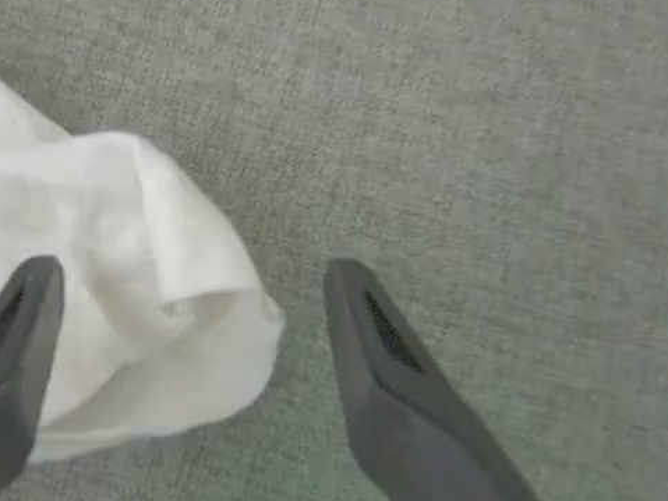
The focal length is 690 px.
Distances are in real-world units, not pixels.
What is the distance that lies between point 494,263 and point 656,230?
0.034 metres

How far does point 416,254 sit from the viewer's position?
14.0 centimetres

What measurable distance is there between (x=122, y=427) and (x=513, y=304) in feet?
0.253

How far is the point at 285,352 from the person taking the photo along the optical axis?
13.2 centimetres

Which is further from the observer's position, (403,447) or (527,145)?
(527,145)

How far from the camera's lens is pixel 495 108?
0.148 m

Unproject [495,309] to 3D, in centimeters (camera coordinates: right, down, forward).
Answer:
(3.0, 1.1, 14.1)

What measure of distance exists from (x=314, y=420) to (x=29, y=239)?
0.061m

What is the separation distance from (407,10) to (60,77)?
0.074 metres

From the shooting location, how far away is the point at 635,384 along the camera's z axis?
0.145 meters

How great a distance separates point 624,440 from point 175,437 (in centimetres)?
8.3

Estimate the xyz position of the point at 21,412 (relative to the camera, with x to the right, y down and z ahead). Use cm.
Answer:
(-3.7, 2.0, 7.8)

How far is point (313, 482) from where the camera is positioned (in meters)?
0.130

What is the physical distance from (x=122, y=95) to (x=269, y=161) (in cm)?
3.3

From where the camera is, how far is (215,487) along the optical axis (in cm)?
12.7

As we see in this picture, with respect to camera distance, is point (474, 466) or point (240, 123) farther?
point (240, 123)

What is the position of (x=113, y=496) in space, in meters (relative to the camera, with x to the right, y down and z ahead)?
(-0.040, 0.044, 0.123)

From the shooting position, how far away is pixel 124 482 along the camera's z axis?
12.3 cm

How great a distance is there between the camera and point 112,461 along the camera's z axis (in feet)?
0.405

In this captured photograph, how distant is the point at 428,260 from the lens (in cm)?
14.0

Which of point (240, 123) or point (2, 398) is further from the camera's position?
point (240, 123)
